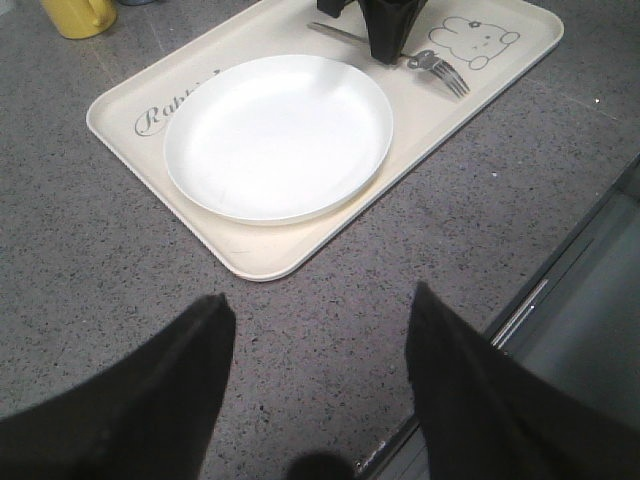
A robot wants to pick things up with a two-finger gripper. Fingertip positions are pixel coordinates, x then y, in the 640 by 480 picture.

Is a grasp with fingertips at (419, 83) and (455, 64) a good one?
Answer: Yes

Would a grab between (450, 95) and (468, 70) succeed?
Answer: No

